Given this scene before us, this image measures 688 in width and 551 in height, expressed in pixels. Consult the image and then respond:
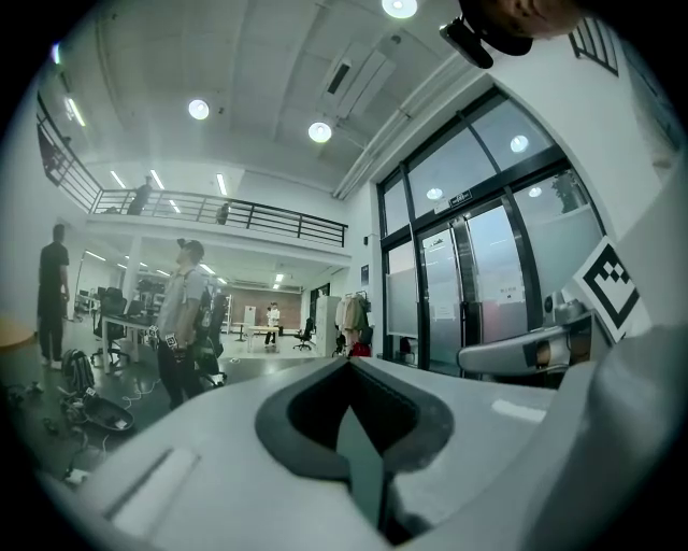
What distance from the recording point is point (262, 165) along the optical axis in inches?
142.94

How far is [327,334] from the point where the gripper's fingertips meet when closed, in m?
4.264

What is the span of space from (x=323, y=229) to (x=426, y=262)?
9.330 ft

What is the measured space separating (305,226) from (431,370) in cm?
412.3

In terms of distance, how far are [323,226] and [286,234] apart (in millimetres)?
987

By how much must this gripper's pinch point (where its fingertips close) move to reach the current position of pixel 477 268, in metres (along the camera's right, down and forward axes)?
(1.664, -0.162, 1.618)

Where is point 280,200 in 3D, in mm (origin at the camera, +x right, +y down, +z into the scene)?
(-1746, -2021, 3880)

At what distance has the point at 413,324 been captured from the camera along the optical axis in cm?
259.6

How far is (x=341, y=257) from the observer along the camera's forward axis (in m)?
4.088

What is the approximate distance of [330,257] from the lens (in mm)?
3965

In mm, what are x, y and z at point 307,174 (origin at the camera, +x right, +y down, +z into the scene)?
(-1115, -2993, 4219)

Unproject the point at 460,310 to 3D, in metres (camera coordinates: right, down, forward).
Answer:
(1.503, 0.439, 1.851)

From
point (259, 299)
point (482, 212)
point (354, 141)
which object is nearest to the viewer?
point (482, 212)

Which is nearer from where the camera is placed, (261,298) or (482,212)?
(482,212)

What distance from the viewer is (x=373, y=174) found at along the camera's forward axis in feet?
11.722

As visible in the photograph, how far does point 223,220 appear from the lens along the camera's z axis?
3.131m

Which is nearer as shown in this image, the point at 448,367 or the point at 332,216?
the point at 448,367

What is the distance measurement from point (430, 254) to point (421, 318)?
1.021 metres

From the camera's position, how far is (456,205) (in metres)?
1.941

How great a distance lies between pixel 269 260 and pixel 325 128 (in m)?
3.393

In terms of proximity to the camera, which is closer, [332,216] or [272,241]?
[272,241]

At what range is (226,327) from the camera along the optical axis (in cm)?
559.5

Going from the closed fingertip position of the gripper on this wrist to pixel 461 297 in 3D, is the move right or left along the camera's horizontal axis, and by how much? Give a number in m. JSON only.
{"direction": "right", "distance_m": 1.514}

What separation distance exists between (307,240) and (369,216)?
1.534 m

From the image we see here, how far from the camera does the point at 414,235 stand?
268.4cm

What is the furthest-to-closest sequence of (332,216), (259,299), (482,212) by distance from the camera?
(259,299) → (332,216) → (482,212)

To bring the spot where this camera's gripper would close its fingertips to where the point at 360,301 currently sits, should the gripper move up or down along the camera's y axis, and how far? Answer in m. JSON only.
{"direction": "down", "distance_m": 0.422}
